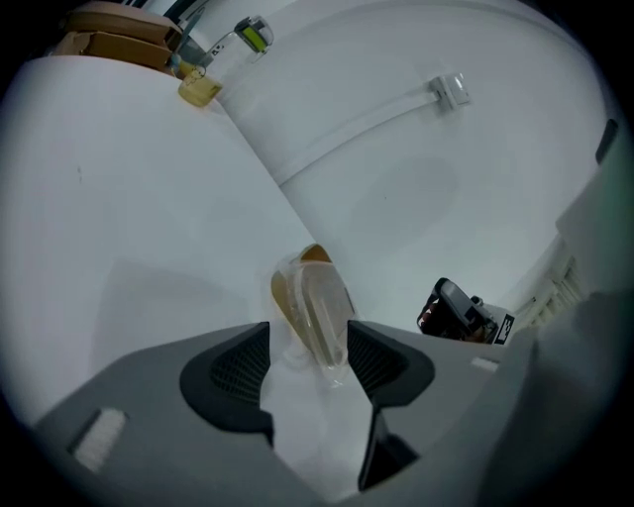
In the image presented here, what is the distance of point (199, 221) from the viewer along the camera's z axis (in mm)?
129

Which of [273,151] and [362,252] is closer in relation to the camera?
[273,151]

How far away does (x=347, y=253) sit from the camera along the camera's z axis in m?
0.471

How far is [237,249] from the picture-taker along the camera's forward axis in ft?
0.529

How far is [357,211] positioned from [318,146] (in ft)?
0.633

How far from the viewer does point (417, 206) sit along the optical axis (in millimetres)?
366

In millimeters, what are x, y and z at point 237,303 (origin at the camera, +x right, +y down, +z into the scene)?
(-79, 50, 134)

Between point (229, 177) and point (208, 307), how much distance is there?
18.3 cm

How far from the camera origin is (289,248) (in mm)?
255

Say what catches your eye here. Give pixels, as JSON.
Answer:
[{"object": "dish", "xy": [311, 303]}, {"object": "socket", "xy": [451, 89]}]

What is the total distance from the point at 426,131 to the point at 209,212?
1.564 ft

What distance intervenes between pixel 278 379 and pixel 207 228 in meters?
0.186

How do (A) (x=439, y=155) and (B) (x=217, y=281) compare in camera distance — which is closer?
(B) (x=217, y=281)

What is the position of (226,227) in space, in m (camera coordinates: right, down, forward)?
(-0.105, -0.030, 0.158)

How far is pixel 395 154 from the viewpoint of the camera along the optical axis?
0.301m

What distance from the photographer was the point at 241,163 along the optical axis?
8.87 inches

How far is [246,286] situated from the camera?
0.152 metres
